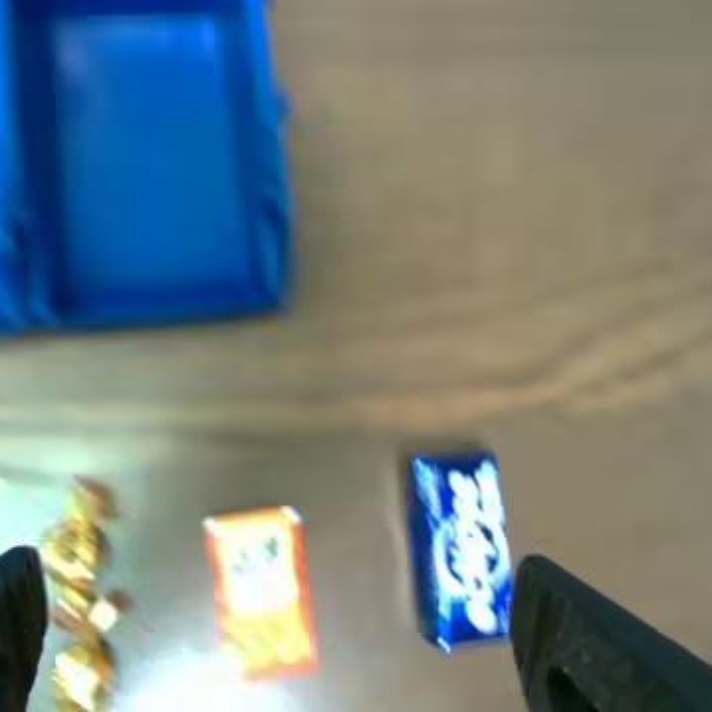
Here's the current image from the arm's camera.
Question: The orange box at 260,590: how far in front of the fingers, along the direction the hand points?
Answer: 12.9 centimetres.

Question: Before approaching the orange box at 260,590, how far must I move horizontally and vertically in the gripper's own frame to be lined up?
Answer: Left by 1.0 centimetres, then down by 13.6 centimetres.

